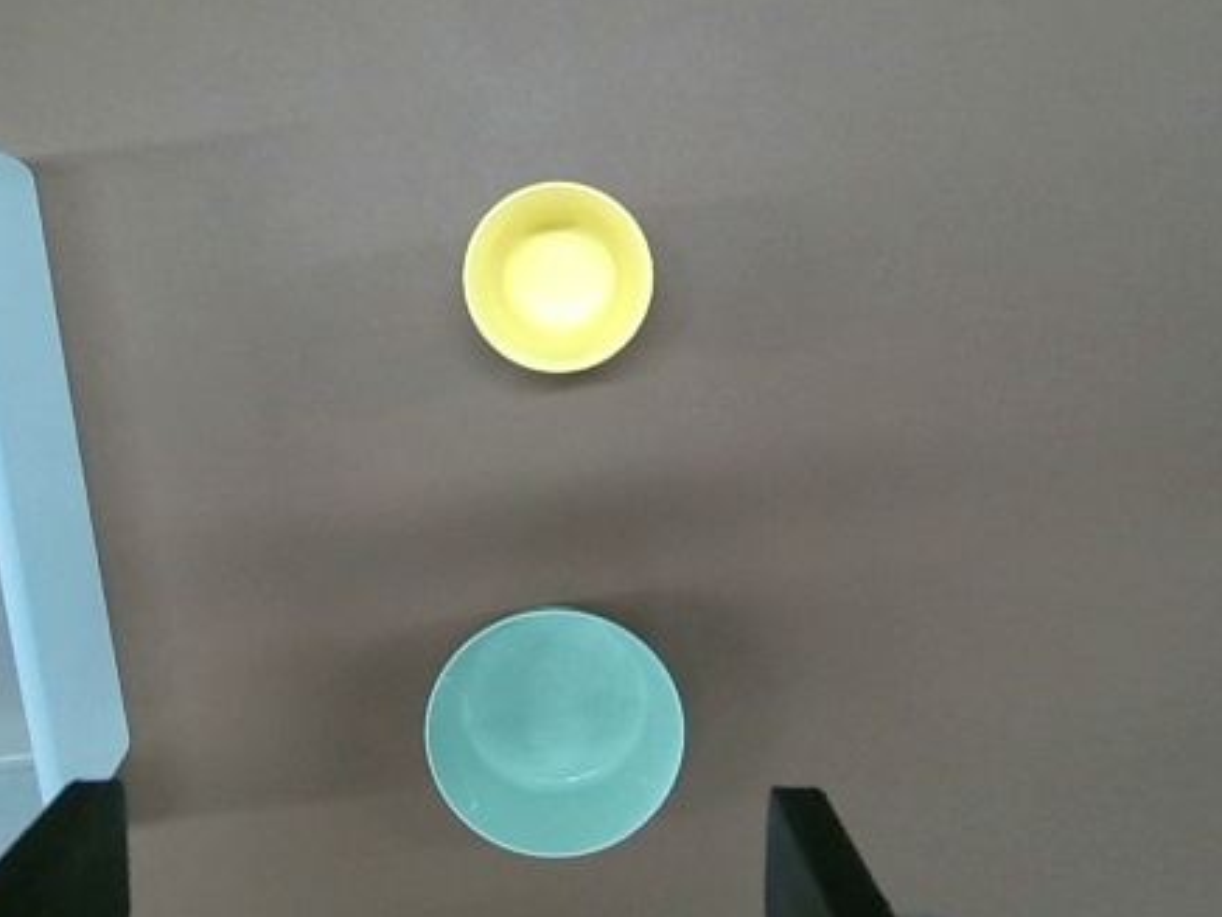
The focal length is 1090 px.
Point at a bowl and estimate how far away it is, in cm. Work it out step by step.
Pixel: (556, 733)
Edges: (424, 733), (685, 733)
Span in the image = 685 - 424 = 261 px
Physical span: about 12.6 cm
Distance = focal length * physical span / span in the image = 1090 * 12.6 / 261 = 52.6 cm
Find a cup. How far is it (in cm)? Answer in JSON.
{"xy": [559, 279], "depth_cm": 51.9}
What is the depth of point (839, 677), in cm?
54.6
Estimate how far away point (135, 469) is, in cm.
53.7
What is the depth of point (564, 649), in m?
0.548
